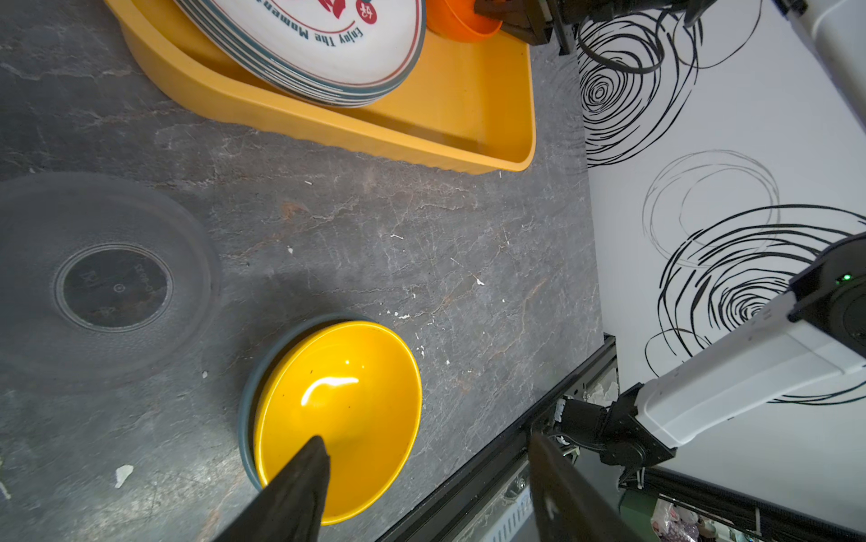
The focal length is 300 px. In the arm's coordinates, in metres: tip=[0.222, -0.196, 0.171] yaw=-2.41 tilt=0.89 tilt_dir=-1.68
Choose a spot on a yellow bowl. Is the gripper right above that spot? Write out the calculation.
Yellow bowl: at (348, 399)
Spot straight below the gripper: (267, 368)
Error right in the image: about 0.055 m
Error up in the image: about -0.028 m
Image right, in the arm's axes = (cos(yaw), sin(yaw)) = (cos(-2.41), sin(-2.41)) = (-0.744, -0.668)
Image up, in the arm's axes = (-sin(yaw), cos(yaw)) = (0.668, -0.744)
Move = error right * image right + error up * image up = 0.055 * (-0.744, -0.668) + (-0.028) * (0.668, -0.744) = (-0.060, -0.016) m
Goal = tip + move = (0.222, -0.196) + (-0.060, -0.016) = (0.162, -0.212) m
Distance to move = sqrt((-0.060)^2 + (-0.016)^2) = 0.062 m
Lined up (within 0.02 m)? 0.062 >= 0.02, so no
